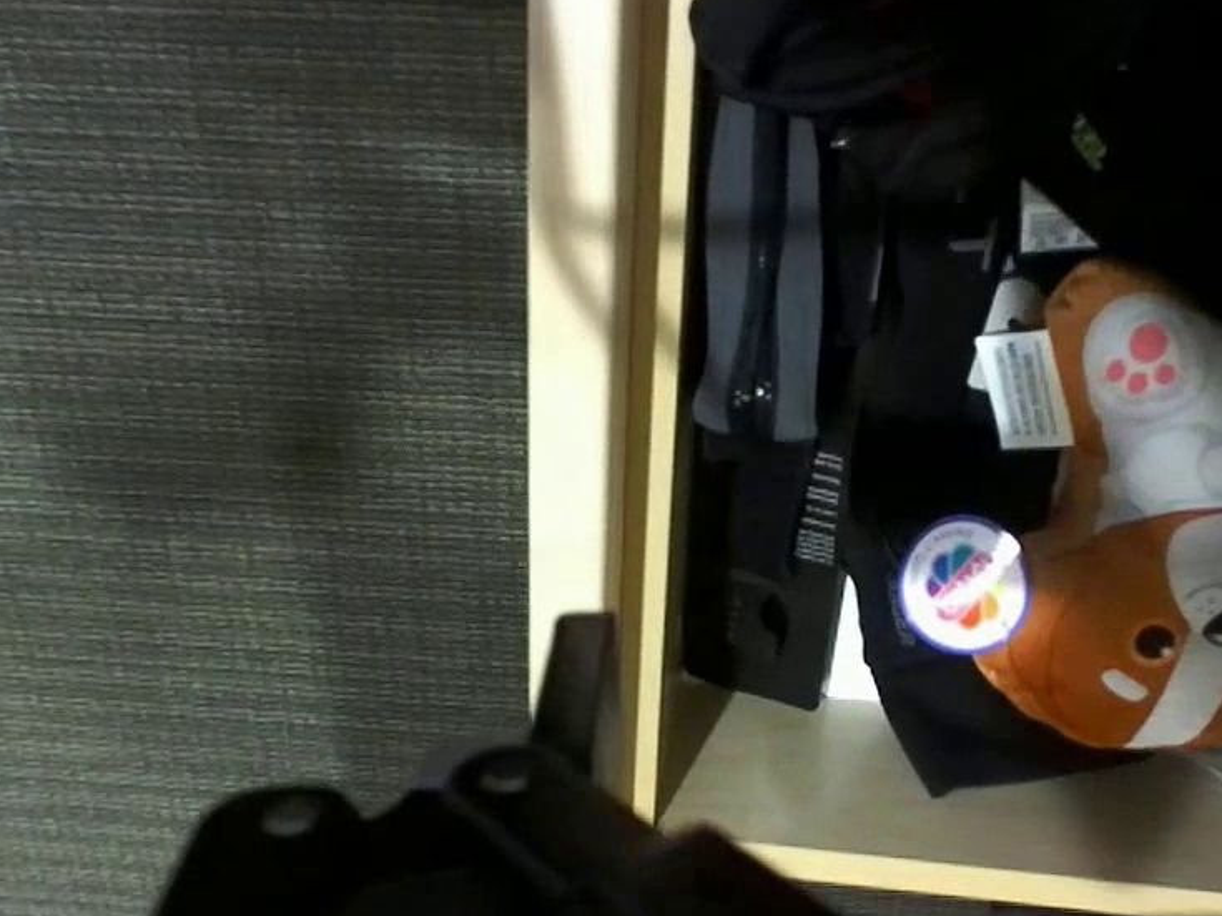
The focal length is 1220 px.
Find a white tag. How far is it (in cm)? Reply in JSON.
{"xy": [1018, 363], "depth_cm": 32.9}
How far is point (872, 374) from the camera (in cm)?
35.6
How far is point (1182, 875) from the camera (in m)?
0.363
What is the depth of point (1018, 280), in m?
0.344
